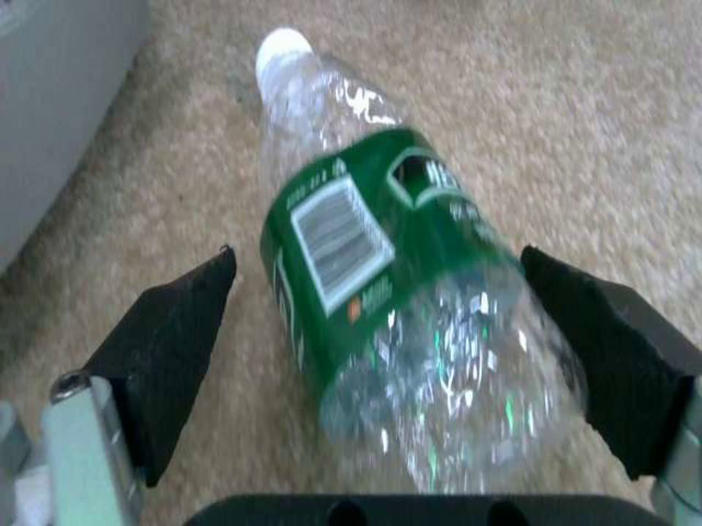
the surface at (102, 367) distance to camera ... 2.8 in
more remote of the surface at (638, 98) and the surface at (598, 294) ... The surface at (638, 98)
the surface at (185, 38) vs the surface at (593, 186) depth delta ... 2.0 in
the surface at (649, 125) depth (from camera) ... 8.1 in
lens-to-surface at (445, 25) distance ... 10.0 in
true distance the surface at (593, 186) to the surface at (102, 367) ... 8.3 in
